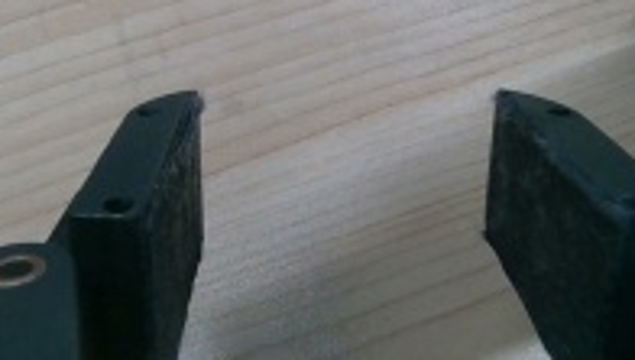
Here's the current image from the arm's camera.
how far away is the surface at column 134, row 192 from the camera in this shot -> 78 millimeters.
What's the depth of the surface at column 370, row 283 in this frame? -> 144 millimeters.
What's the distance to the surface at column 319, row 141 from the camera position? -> 162 millimeters.
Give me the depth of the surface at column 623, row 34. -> 179 millimeters.
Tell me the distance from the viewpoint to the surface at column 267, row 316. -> 141 millimeters.
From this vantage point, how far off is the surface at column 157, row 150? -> 87 millimeters.
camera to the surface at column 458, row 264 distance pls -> 147 millimeters.
